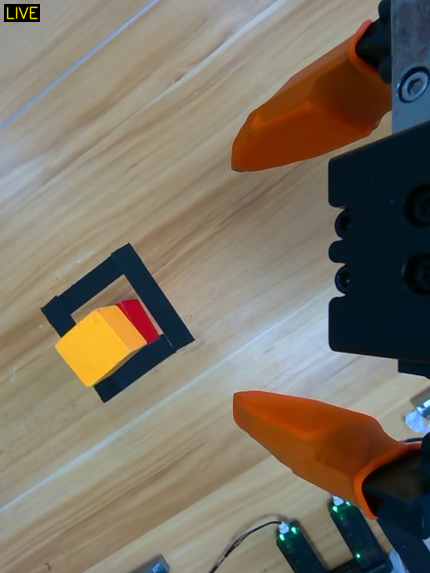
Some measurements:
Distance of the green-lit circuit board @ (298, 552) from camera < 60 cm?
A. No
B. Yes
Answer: B.
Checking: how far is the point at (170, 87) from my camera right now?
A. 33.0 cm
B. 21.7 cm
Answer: A.
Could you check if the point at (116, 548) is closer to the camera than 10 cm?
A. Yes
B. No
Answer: B.
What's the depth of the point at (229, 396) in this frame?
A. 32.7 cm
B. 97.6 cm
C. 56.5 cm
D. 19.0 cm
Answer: A.
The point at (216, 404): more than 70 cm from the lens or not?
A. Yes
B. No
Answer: B.
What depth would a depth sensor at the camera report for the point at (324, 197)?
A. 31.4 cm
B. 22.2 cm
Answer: A.
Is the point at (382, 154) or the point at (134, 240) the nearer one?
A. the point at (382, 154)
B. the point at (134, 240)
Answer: A.
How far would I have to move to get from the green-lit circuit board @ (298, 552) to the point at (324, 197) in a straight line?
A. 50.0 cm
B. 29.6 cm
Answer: B.
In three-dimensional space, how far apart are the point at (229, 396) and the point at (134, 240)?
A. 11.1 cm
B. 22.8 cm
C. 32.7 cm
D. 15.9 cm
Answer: D.
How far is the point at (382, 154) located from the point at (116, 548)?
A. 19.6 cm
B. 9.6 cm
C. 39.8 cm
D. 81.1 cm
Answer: C.
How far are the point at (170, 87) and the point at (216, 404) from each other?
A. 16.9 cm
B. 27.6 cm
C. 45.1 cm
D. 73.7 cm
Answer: B.
